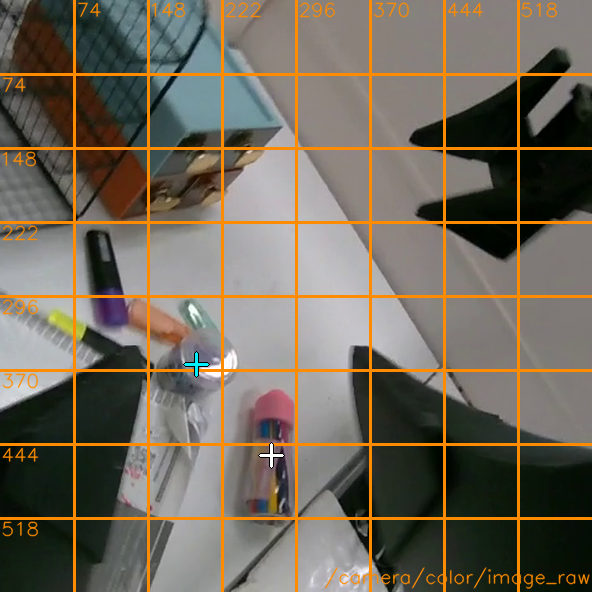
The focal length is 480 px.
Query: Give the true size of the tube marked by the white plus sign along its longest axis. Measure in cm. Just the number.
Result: 12
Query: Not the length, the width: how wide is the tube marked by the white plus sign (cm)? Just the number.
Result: 4
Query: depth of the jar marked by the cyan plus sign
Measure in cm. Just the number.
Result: 44
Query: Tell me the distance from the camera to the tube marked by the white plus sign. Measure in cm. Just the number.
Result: 45
